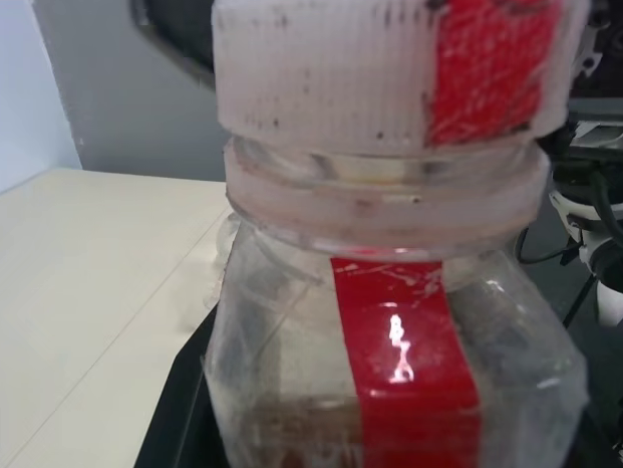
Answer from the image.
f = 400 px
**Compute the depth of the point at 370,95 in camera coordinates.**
6.1 centimeters

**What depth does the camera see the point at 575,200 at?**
26.4 centimeters

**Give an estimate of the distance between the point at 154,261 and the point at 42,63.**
54.5 centimeters

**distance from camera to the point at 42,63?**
73.6 centimeters

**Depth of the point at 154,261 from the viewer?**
47.2 centimeters

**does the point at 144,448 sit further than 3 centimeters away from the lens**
Yes

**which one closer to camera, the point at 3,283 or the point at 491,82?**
The point at 491,82

